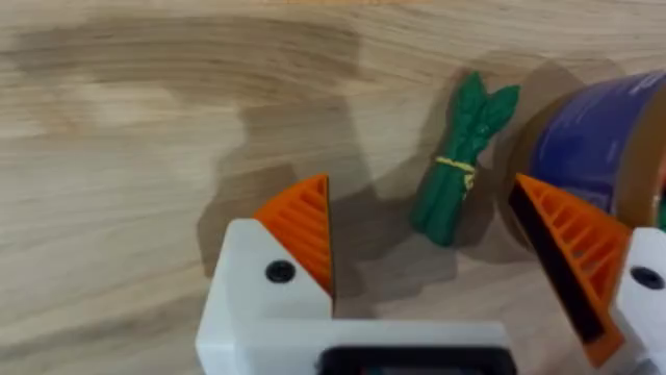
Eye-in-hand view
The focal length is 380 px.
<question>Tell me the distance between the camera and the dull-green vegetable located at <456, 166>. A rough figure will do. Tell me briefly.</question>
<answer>Roughly 224 millimetres.</answer>
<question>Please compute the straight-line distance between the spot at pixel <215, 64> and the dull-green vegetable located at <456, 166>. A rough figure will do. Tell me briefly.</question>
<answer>That's roughly 145 millimetres.</answer>
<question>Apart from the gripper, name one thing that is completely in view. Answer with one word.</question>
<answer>Asparagus</answer>
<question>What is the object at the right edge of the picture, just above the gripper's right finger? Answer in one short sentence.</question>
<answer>It is a rounded, blue and brown object that looks like a container or a roll, partly cut off by the edge.</answer>
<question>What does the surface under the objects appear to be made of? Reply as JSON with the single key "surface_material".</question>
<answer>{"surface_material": "wood"}</answer>
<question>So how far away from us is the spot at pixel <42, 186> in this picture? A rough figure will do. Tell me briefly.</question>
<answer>The depth is 173 millimetres.</answer>
